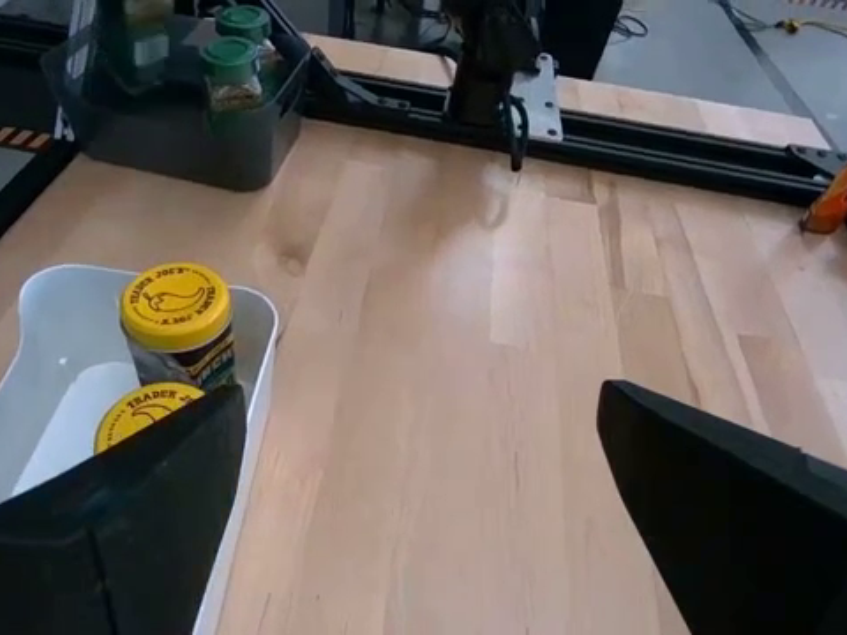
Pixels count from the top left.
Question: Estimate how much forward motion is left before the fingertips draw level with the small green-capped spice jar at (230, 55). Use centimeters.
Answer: About 37.4 cm.

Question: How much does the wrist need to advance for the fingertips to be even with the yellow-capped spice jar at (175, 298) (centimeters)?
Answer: About 15.0 cm.

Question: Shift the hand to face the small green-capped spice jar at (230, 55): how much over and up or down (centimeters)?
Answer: Left by 10.8 cm; up by 8.8 cm.

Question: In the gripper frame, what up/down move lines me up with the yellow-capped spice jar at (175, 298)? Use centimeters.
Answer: Down by 2.8 cm.

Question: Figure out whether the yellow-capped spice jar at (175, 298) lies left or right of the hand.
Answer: Left.

